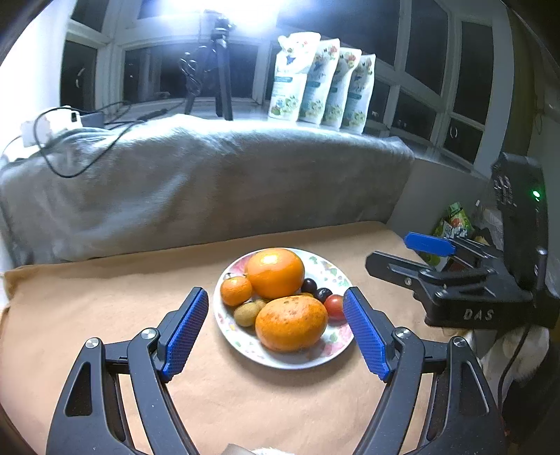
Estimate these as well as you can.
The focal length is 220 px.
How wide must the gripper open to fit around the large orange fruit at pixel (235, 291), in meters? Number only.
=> 0.035
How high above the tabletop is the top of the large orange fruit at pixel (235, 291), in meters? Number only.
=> 0.050
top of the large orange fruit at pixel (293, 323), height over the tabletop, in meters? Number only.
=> 0.070
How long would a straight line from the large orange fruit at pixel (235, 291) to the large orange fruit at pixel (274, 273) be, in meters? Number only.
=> 0.050
